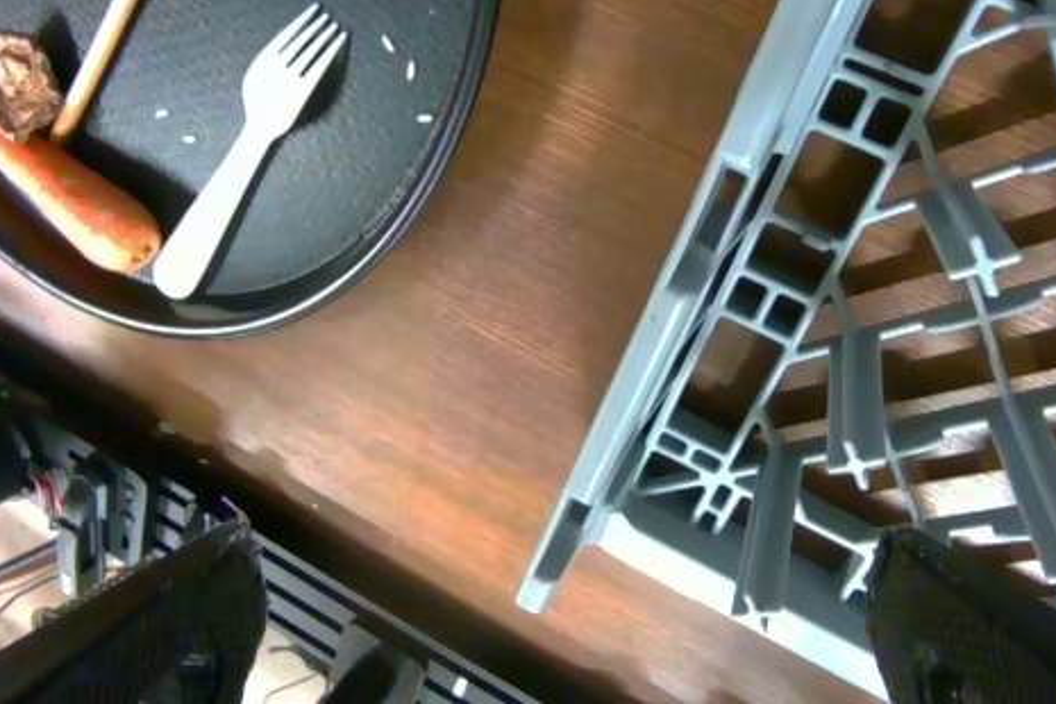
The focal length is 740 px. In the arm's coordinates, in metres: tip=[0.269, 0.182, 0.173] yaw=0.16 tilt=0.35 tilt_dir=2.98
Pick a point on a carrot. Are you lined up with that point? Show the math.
Carrot: at (91, 212)
Where the gripper would land: (692, 335)
Error right in the image ≈ -0.282 m
Error up in the image ≈ -0.005 m (measured in the arm's xy plane; from this camera angle, the point appears above the landing spot)
Image right, in the arm's axes = (cos(yaw), sin(yaw)) = (cos(0.16), sin(0.16)) = (0.987, 0.159)
Image up, in the arm's axes = (-sin(yaw), cos(yaw)) = (-0.159, 0.987)
Move = error right × image right + error up × image up = -0.282 × (0.987, 0.159) + (-0.005) × (-0.159, 0.987) = (-0.278, -0.050) m
New position = tip + move = (0.269, 0.182) + (-0.278, -0.050) = (-0.009, 0.132) m
Distance to move = √((-0.278)² + (-0.050)²) = 0.282 m
Lined up (within 0.02 m)? 0.282 ≥ 0.02, so no
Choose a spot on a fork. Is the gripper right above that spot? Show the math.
Fork: at (289, 66)
Where the gripper would land: (692, 335)
Error right in the image ≈ -0.175 m
Error up in the image ≈ 0.058 m
Image right, in the arm's axes = (cos(yaw), sin(yaw)) = (cos(0.16), sin(0.16)) = (0.987, 0.159)
Image up, in the arm's axes = (-sin(yaw), cos(yaw)) = (-0.159, 0.987)
Move = error right × image right + error up × image up = -0.175 × (0.987, 0.159) + 0.058 × (-0.159, 0.987) = (-0.182, 0.029) m
New position = tip + move = (0.269, 0.182) + (-0.182, 0.029) = (0.087, 0.211) m
Distance to move = √((-0.182)² + 0.029²) = 0.184 m
Lined up (within 0.02 m)? 0.184 ≥ 0.02, so no
